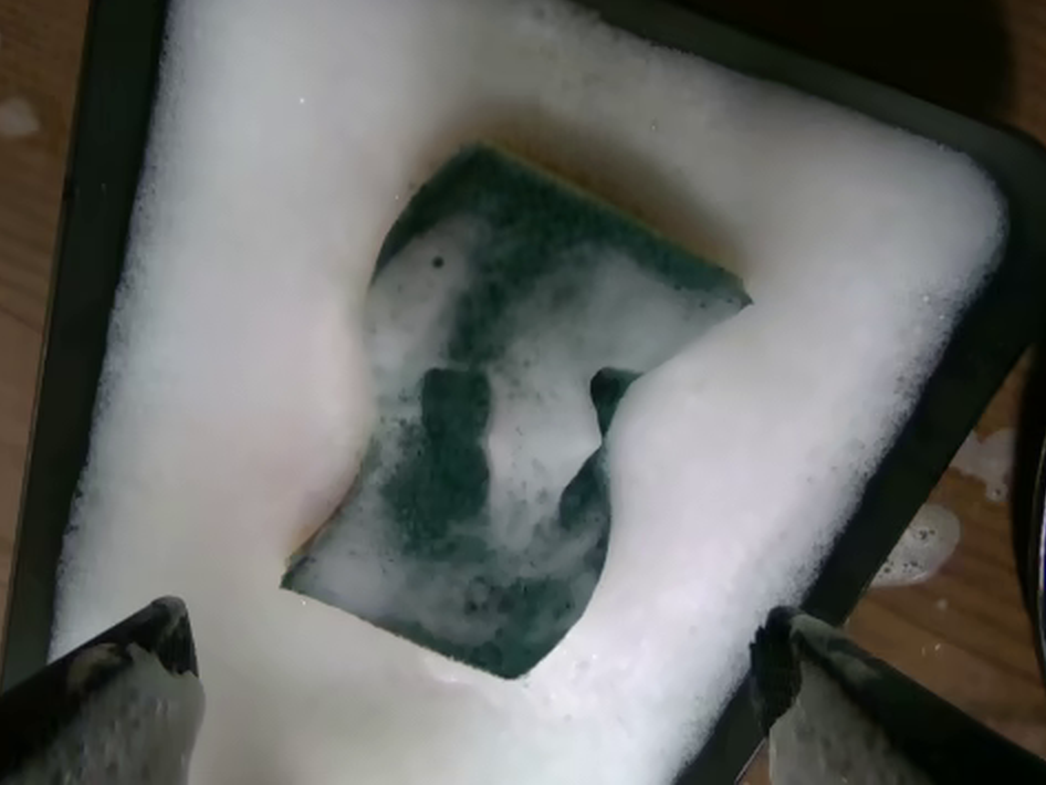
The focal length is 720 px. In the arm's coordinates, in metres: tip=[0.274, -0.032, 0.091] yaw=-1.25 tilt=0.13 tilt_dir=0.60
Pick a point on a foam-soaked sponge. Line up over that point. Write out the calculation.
Foam-soaked sponge: at (536, 299)
Going straight down, the gripper lands at: (482, 429)
Gap right in the image ≈ 0.011 m
Gap up in the image ≈ 0.031 m
Image right, in the arm's axes = (cos(yaw), sin(yaw)) = (cos(-1.25), sin(-1.25)) = (0.315, -0.949)
Image up, in the arm's axes = (-sin(yaw), cos(yaw)) = (0.949, 0.315)
Move = gap right × image right + gap up × image up = 0.011 × (0.315, -0.949) + 0.031 × (0.949, 0.315) = (0.033, -0.001) m
New position = tip + move = (0.274, -0.032) + (0.033, -0.001) = (0.307, -0.033) m
Length of the move = √(0.033² + (-0.001)²) = 0.033 m
Lined up to begin with (within 0.02 m)? 0.033 ≥ 0.02, so no
